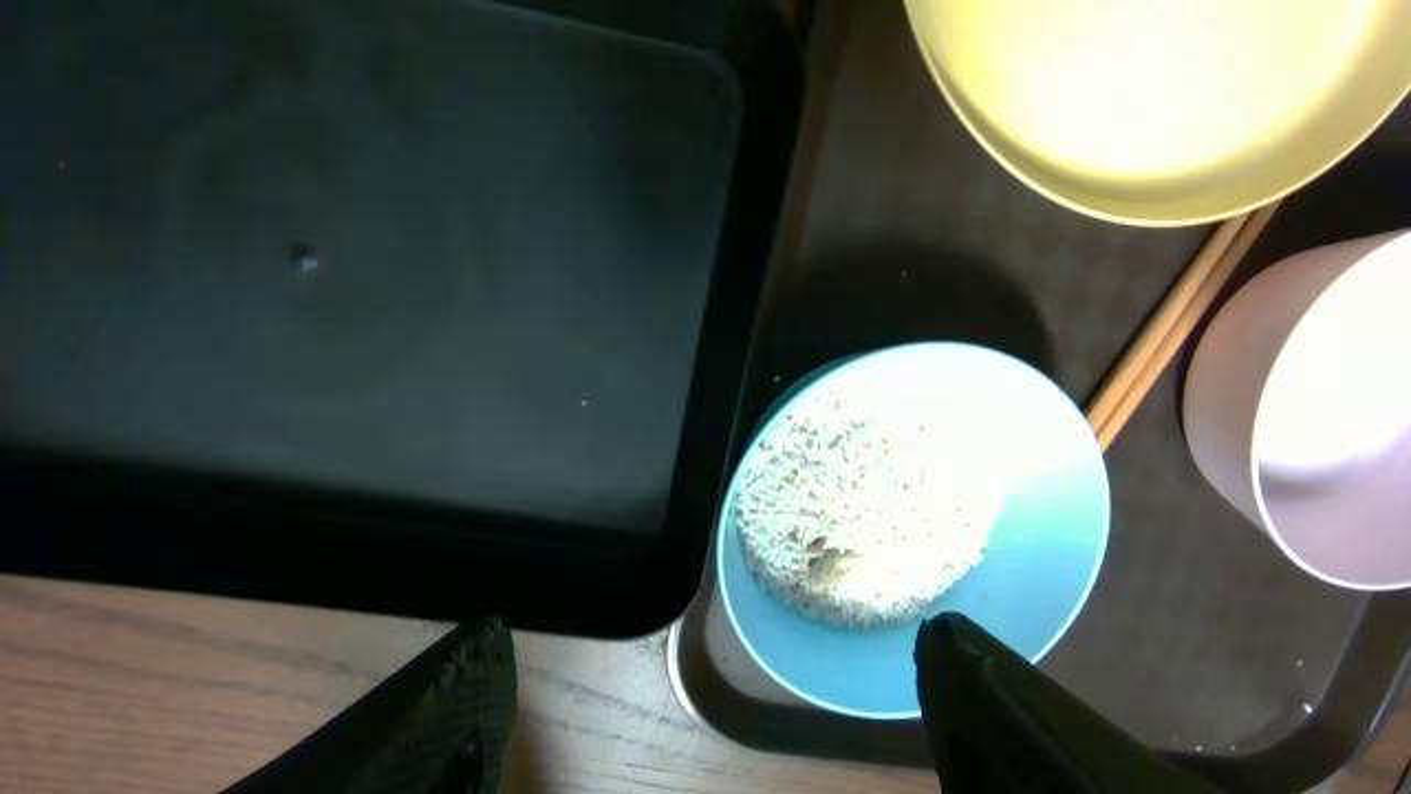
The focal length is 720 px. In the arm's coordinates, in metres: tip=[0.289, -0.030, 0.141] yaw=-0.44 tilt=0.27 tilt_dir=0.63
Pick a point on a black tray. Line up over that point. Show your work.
Black tray: pixel (389, 219)
Where the gripper would land: (650, 400)
Error right in the image ≈ -0.079 m
Error up in the image ≈ 0.058 m
Image right, in the arm's axes = (cos(yaw), sin(yaw)) = (cos(-0.44), sin(-0.44)) = (0.905, -0.426)
Image up, in the arm's axes = (-sin(yaw), cos(yaw)) = (0.426, 0.905)
Move = error right × image right + error up × image up = -0.079 × (0.905, -0.426) + 0.058 × (0.426, 0.905) = (-0.047, 0.086) m
Goal = tip + move = (0.289, -0.030) + (-0.047, 0.086) = (0.242, 0.056) m
Length of the move = √((-0.047)² + 0.086²) = 0.098 m
Lined up before moving (within 0.02 m)? 0.098 ≥ 0.02, so no
